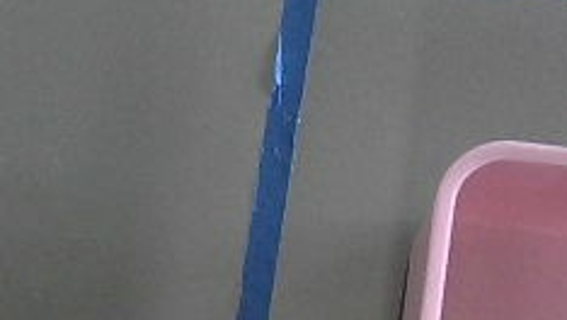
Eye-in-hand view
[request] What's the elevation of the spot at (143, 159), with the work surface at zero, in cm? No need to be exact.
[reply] 0
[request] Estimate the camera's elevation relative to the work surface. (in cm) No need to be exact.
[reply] 35
